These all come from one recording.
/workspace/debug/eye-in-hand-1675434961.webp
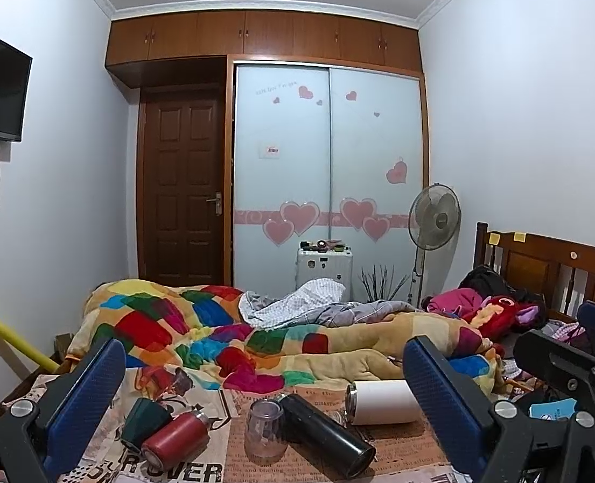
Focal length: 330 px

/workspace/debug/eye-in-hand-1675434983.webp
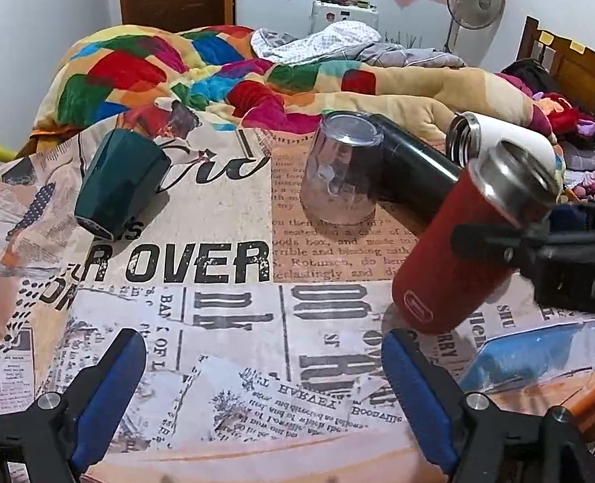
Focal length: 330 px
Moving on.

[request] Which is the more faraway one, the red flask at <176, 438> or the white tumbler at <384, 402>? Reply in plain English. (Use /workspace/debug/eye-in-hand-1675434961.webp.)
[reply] Of the pair the red flask at <176, 438> and the white tumbler at <384, 402>, the one farther out is the white tumbler.
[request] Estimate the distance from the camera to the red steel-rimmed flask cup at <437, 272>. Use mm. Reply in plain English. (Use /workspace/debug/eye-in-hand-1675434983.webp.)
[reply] The estimated depth of the red steel-rimmed flask cup at <437, 272> from the camera is 173 mm.
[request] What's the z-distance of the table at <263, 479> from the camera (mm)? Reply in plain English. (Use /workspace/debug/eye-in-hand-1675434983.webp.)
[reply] The table at <263, 479> sits 160 mm from the camera.
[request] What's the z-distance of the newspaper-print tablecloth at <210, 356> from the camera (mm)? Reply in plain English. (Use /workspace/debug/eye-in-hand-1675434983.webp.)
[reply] The range from the camera to the newspaper-print tablecloth at <210, 356> is 212 mm.
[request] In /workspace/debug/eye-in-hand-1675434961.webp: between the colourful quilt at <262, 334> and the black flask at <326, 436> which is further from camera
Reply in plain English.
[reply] From the camera's viewpoint, the farther of the colourful quilt at <262, 334> and the black flask at <326, 436> is the colourful quilt.
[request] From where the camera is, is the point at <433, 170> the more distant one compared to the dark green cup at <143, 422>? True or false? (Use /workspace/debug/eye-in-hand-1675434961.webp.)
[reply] true
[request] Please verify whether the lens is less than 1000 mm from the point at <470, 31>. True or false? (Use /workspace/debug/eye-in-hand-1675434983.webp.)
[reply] false
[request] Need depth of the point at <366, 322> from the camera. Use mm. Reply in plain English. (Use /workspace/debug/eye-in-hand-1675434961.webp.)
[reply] The z-distance from the camera to the point at <366, 322> is 1046 mm.
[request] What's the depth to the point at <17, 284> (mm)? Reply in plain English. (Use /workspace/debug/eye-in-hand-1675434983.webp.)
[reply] The distance between the camera and the point at <17, 284> comes out to 304 mm.
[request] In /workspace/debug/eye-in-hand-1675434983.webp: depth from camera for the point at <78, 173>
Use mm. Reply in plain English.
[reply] From the look of it, the point at <78, 173> is 490 mm from the camera.
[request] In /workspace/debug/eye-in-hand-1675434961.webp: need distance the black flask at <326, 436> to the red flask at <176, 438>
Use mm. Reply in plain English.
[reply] The distance separating the black flask at <326, 436> and the red flask at <176, 438> is roughly 237 mm.
